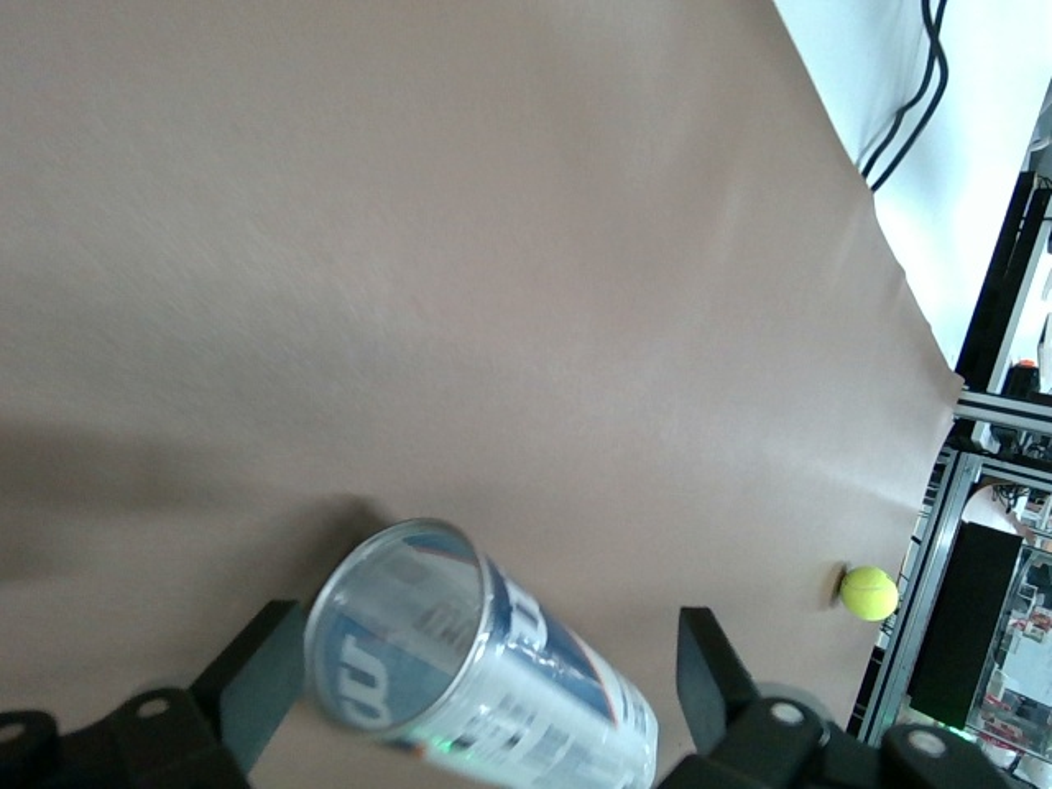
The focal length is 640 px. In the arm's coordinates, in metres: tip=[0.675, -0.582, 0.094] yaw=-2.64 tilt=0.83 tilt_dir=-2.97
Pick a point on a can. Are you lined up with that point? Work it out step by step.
Can: pixel (477, 666)
Where the gripper would land, going straight down: (307, 519)
Error right in the image ≈ 0.007 m
Error up in the image ≈ -0.022 m
Image right, in the arm's axes = (cos(yaw), sin(yaw)) = (cos(-2.64), sin(-2.64)) = (-0.877, -0.481)
Image up, in the arm's axes = (-sin(yaw), cos(yaw)) = (0.481, -0.877)
Move = error right · image right + error up · image up = 0.007 · (-0.877, -0.481) + (-0.022) · (0.481, -0.877) = (-0.017, 0.016) m
Target = tip + move = (0.675, -0.582) + (-0.017, 0.016) = (0.658, -0.566) m
Distance to move = √((-0.017)² + 0.016²) = 0.023 m
Lined up (within 0.02 m)? 0.023 ≥ 0.02, so no
